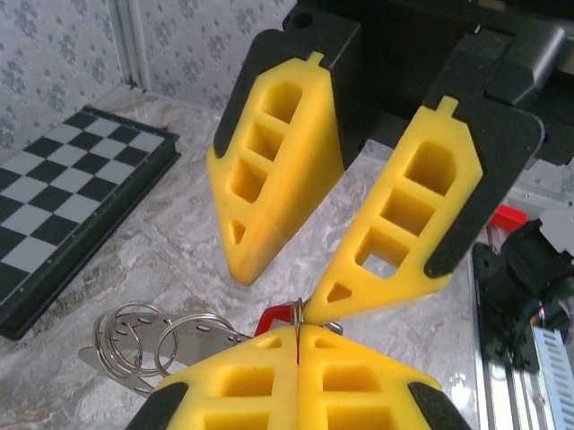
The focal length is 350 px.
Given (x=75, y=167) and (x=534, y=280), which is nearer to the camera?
(x=534, y=280)

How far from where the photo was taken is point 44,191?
46.6 cm

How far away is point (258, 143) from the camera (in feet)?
0.336

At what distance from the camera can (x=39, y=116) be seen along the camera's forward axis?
59.1cm

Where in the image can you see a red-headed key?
(273, 318)

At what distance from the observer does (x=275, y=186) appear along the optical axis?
0.315 feet

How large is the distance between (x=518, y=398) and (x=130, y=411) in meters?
0.443

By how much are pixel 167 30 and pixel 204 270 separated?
522mm

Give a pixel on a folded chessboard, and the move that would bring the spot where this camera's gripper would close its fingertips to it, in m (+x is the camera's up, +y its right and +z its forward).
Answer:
(62, 198), offset (0.058, -0.305, 0.370)

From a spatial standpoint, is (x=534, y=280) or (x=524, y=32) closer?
(x=524, y=32)

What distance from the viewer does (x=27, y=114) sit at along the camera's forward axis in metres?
0.569

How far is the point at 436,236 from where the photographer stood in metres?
0.080

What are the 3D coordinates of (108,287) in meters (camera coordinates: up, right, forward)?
(-0.089, -0.227, 0.433)

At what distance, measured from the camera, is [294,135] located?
94mm

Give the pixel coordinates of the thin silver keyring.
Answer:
[299,312]

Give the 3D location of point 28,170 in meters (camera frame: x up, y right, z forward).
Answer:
(0.063, -0.367, 0.485)

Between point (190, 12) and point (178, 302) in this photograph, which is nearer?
point (178, 302)

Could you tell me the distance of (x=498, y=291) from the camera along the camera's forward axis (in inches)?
18.81

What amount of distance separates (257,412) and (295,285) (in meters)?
0.423

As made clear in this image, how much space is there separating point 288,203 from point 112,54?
30.95 inches
